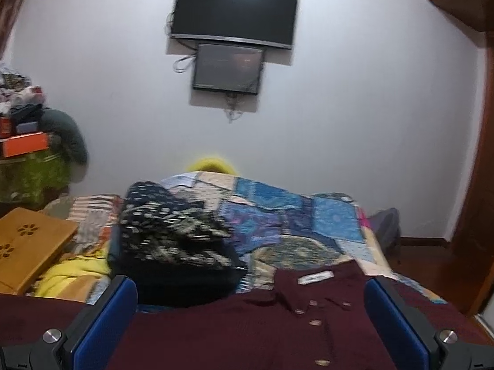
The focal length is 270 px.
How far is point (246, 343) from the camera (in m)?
0.37
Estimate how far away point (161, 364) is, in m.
0.31
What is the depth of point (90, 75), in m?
1.28
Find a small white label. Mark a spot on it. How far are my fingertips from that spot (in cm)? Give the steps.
Where the fingertips would meet: at (249, 274), depth ≈ 13.1 cm
Small white label: at (319, 276), depth ≈ 54.4 cm
Forward = object depth - fingertip depth = 54.4 - 13.1 = 41.3 cm
Right of the fingertips ≈ 14.7 cm
Down from the fingertips ≈ 11.7 cm
Straight-line distance = √(forward² + right² + down²) = √(41.3² + 14.7² + 11.7²) = 45.4 cm
